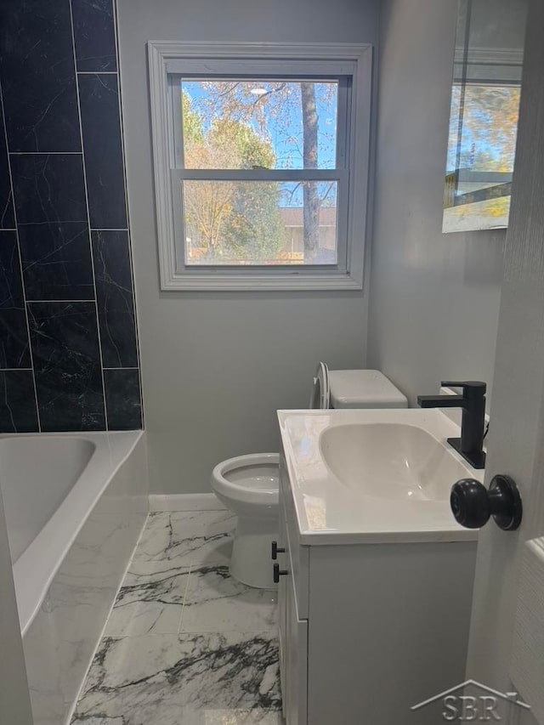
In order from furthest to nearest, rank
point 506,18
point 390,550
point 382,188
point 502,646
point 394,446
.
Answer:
point 382,188 > point 394,446 > point 506,18 > point 390,550 > point 502,646

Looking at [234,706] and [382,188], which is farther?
[382,188]

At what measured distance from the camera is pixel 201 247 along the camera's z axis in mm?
2531

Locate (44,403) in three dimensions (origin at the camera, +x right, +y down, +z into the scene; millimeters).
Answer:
(-1143, 205, 2574)

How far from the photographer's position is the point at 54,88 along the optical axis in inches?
89.1

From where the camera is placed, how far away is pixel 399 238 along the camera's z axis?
204cm

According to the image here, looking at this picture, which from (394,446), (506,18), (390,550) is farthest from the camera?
(394,446)

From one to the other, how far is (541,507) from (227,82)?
241 cm

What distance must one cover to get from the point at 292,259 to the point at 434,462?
1.53 m

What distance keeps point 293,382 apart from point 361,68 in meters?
1.50

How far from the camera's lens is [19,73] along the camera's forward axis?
2246 mm

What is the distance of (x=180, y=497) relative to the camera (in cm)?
272

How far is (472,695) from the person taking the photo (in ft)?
2.17

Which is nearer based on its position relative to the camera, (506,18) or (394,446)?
(506,18)

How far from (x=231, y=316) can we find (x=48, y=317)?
0.89 metres

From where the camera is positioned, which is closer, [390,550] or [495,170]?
[390,550]

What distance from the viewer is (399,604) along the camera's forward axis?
36.3 inches

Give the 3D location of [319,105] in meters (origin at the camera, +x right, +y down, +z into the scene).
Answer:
(0.22, -1.21, 2.42)

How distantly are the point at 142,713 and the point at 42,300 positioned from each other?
1788mm

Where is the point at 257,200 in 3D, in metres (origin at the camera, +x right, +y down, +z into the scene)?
(-0.07, -0.79, 2.48)

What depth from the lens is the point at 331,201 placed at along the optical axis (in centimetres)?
252

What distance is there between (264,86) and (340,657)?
7.68 feet

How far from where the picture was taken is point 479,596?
0.66m
